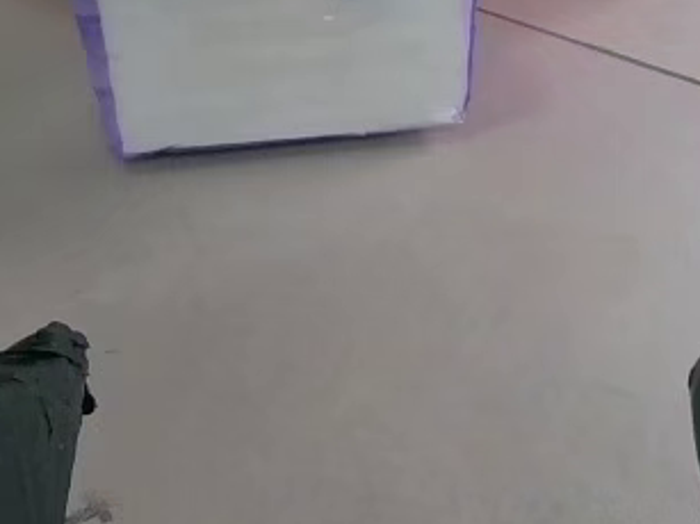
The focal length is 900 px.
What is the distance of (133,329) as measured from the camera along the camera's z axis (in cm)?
17.9

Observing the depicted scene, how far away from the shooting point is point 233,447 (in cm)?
15.6

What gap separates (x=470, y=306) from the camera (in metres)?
0.18

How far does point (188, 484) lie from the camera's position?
0.15 m

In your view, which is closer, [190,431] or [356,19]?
[190,431]

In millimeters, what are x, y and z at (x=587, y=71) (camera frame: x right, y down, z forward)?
(66, -53, 258)

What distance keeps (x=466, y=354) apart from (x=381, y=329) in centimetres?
1.7

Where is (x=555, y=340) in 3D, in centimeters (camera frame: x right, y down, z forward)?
(4.0, 1.5, 17.8)

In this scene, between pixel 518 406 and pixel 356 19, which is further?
pixel 356 19

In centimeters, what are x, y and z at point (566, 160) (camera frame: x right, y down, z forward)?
(5.3, -2.5, 22.6)

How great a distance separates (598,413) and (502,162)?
8.0 cm

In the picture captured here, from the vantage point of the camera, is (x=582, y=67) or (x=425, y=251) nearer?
(x=425, y=251)

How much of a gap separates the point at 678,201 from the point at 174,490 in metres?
0.13

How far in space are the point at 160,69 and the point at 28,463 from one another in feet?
0.51

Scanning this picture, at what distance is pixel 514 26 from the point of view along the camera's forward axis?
0.921ft

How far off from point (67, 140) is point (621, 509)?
0.16m

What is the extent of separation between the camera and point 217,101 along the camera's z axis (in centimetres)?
22.9

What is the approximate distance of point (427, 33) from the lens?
9.01 inches

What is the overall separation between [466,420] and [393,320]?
0.03m

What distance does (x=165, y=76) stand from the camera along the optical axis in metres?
0.22

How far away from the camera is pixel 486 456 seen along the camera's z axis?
0.16 metres
